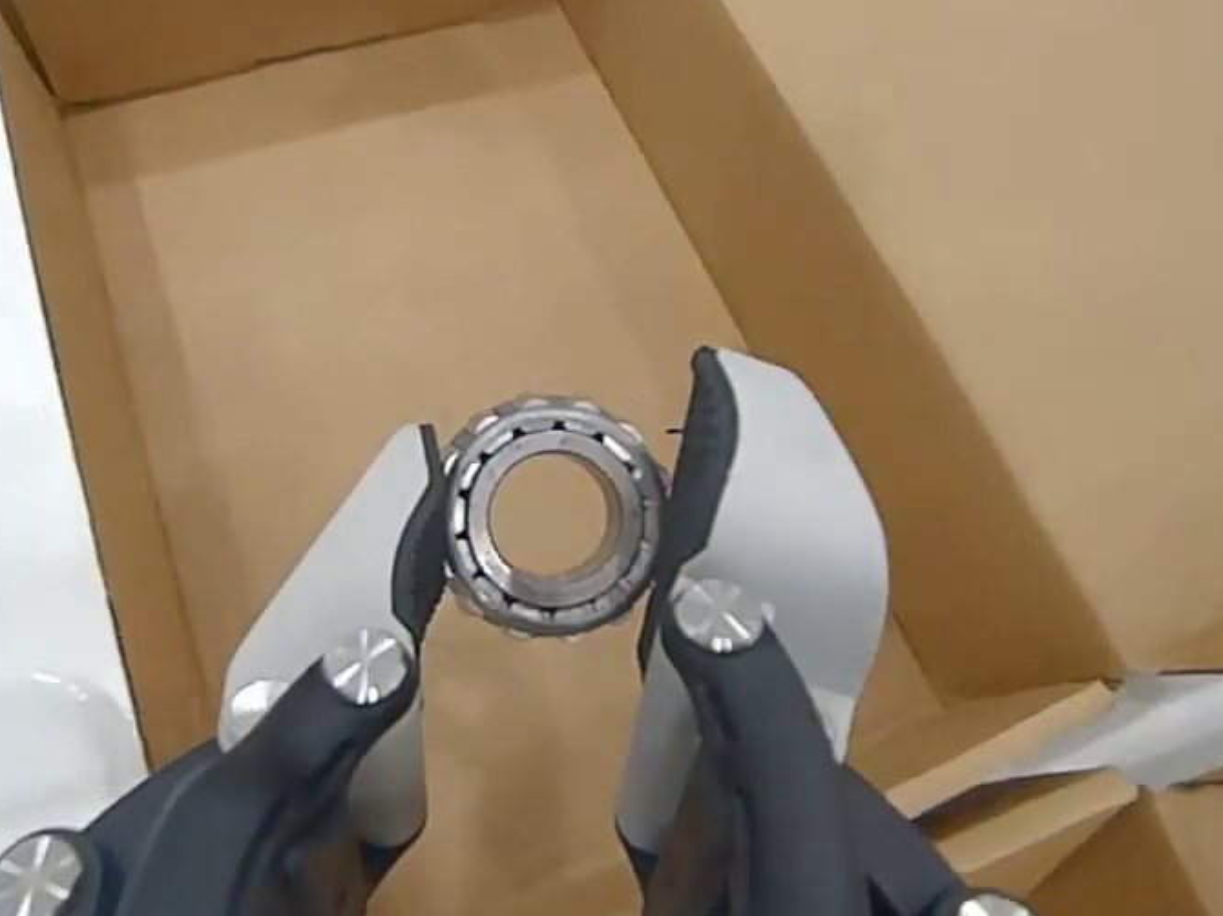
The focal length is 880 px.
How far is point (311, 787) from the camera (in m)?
0.079
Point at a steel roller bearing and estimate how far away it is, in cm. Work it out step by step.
Location: (603, 586)
Opposite edges: (554, 396), (554, 635)
Size in the image = 635 − 396 = 239 px
Real size ≈ 3.2 cm
Depth = focal length × real size ÷ size in the image = 880 × 3.2 ÷ 239 = 11.8 cm
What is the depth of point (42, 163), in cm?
26.0
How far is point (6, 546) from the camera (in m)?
0.261
